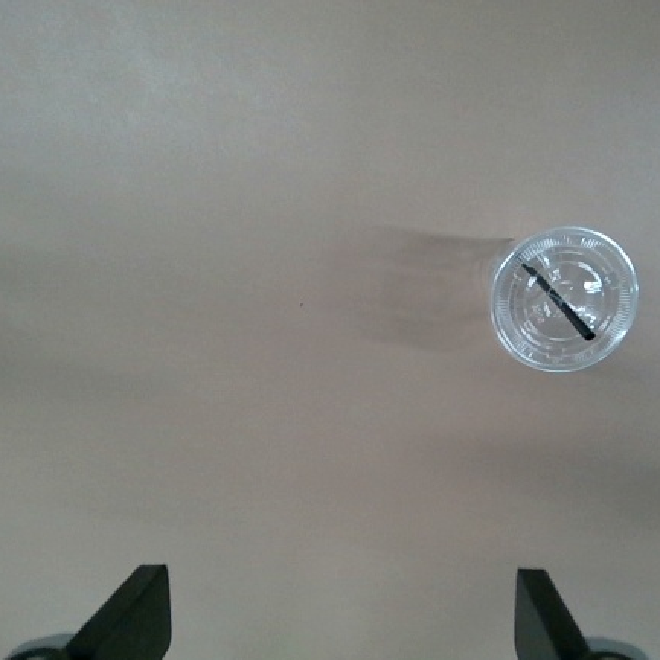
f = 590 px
Taken left-right from the claw, the black straw @ 583,326 is located 5 inches right.
The black straw @ 583,326 lies ahead of the gripper tips, along the gripper axis, by 8 inches.
